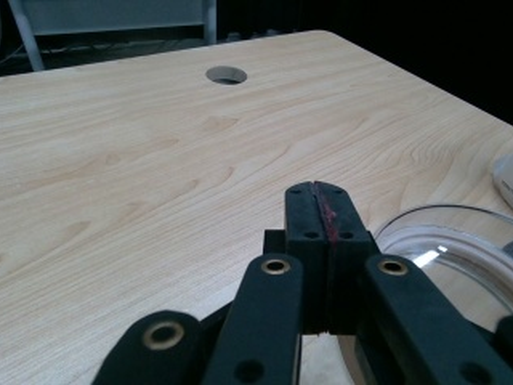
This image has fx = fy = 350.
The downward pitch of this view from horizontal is 44 deg.
